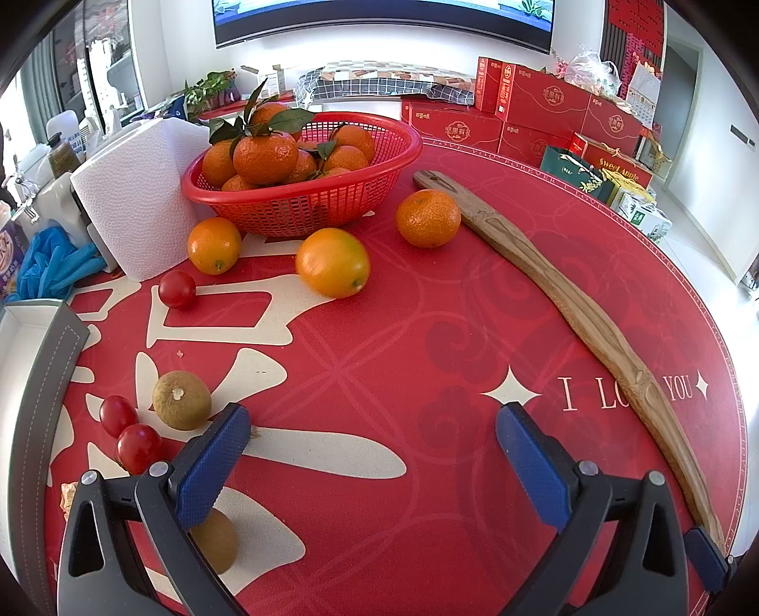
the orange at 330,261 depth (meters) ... 0.126
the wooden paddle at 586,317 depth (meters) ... 0.132
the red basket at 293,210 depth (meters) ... 0.143
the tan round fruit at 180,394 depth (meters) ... 0.092
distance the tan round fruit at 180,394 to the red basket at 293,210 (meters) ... 0.106
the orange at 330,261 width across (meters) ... 0.035
